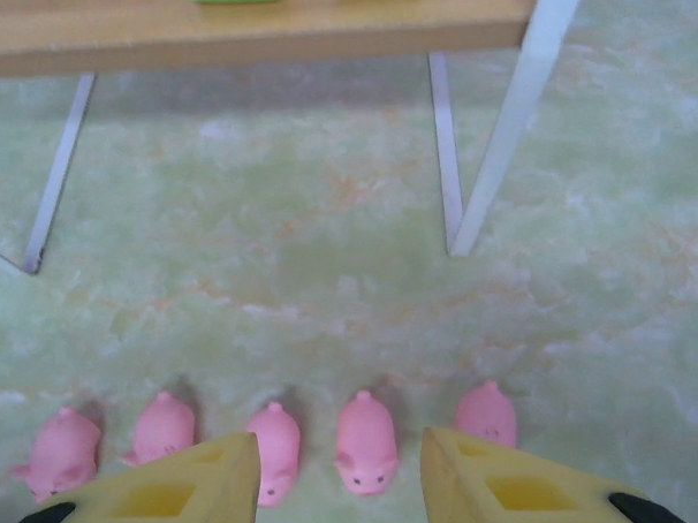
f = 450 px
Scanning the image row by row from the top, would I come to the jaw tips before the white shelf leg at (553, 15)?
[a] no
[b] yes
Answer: a
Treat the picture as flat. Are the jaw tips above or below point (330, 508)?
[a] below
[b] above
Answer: b
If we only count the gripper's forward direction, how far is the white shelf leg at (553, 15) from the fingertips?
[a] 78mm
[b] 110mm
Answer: a
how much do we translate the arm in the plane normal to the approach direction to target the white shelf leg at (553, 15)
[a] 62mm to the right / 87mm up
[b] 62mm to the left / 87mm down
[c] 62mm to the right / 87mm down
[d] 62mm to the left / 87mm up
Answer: a
